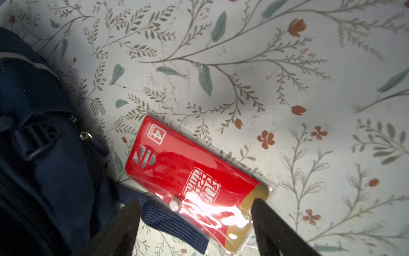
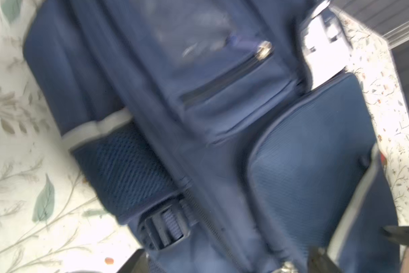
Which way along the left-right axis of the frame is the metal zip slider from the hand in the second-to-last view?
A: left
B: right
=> A
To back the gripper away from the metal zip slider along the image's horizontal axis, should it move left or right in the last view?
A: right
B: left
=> B
